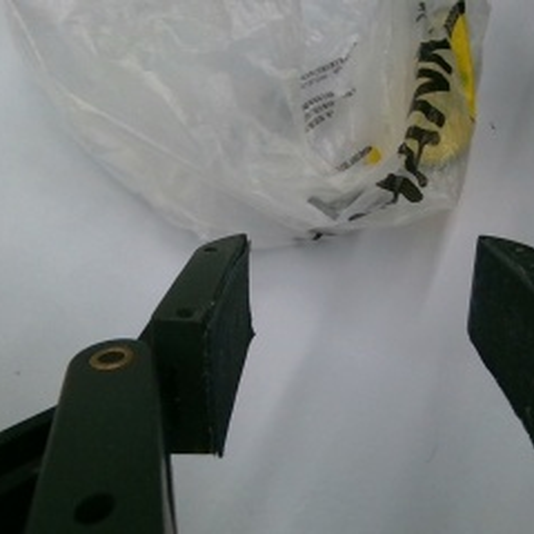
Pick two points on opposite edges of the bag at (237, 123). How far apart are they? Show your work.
Physical size ≈ 16.8 cm
Endpoints: (70, 123), (472, 123)
Size in the image = 472 - 70 = 402 px
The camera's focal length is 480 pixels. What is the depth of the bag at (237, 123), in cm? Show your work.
Depth = focal length × physical size / size in the image = 480 × 16.8 / 402 = 20.1 cm
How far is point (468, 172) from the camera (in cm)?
25.7
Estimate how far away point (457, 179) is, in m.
0.194
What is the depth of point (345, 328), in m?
0.204
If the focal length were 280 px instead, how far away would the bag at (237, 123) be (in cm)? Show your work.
Depth = focal length × physical size / size in the image = 280 × 16.8 / 402 = 11.7 cm
